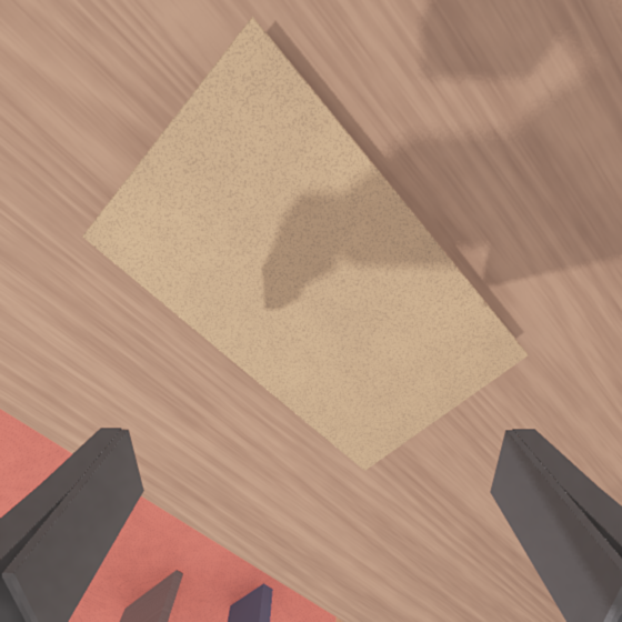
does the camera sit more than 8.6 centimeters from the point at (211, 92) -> Yes.
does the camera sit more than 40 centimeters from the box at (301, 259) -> No.
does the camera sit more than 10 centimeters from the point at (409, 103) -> Yes.
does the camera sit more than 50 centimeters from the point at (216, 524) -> No.
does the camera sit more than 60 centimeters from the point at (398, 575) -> No.
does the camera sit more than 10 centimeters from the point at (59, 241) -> Yes.
